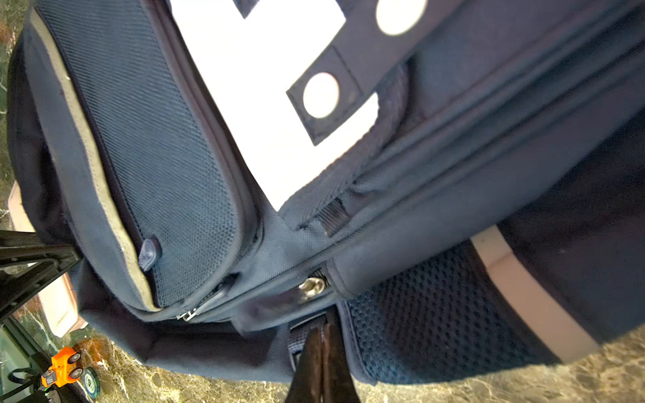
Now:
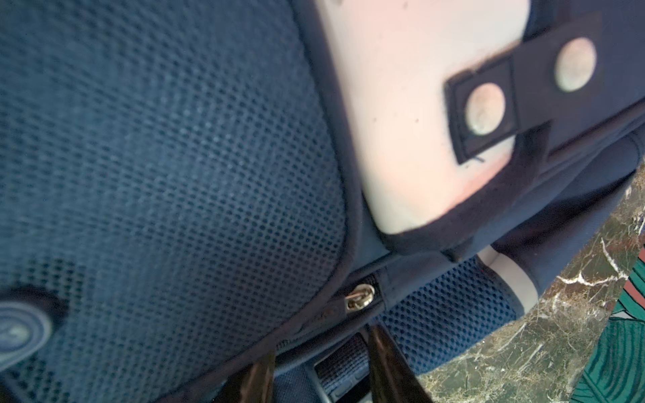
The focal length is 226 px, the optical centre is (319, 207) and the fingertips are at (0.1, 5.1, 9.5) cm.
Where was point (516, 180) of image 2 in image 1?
[368, 148]
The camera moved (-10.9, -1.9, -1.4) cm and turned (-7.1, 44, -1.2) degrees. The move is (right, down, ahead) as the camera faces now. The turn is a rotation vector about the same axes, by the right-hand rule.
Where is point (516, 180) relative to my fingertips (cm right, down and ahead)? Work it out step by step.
In image 1: (368, 148)
Lens distortion: small
Without the rotation = (368, 148) rotated by (7.1, -44, 1.2) degrees = (179, 103)
Shift in x = 179 - 516 = -337 px
Pixels from centre = 179 - 319 = -140 px
Depth = (focal length × move right - pixels from centre × move ahead) / shift = (226 × (-10.9) - (-140) × (-1.4)) / (-337) = (-2463.4 - 196) / (-337) = -2659.4 / (-337) = 7.9 cm
Right of the camera = (x - centre x) × depth / focal length = (516 - 319) × 7.9 / 226 = 6.9 cm
Down from the camera = (y - centre y) × depth / focal length = (180 - 207) × 7.9 / 226 = -0.9 cm
From the fingertips = (right, down, depth) - fingertips = (6.9, -0.9, 7.9) - (0.1, 5.1, 9.5) = (6.8, -6.0, -1.6) cm
Would the fingertips close on that exact spot? no
